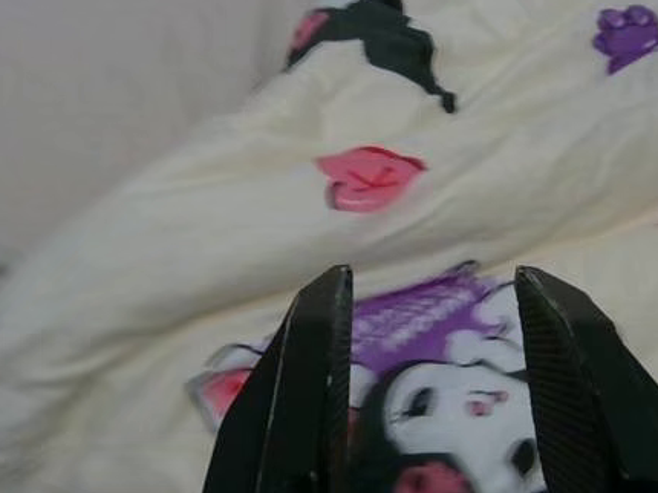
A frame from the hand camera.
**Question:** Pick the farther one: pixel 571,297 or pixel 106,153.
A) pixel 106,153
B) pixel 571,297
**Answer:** A)

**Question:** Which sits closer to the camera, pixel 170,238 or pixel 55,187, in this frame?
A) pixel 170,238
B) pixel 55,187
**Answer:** A)

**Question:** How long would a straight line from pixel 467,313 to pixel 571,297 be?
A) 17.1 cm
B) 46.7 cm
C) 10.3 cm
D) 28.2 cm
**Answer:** D)

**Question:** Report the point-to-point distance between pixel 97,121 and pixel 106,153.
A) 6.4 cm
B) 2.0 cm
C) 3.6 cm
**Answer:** C)

